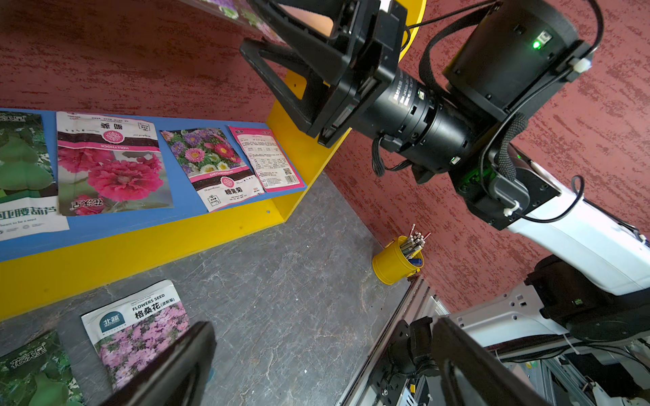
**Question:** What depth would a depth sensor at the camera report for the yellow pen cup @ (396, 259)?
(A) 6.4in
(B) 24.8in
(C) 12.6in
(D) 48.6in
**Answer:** (B)

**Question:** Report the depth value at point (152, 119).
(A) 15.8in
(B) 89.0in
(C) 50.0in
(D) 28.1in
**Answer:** (A)

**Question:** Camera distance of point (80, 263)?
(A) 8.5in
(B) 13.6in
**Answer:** (B)

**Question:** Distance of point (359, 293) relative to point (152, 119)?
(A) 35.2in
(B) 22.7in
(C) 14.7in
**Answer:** (B)

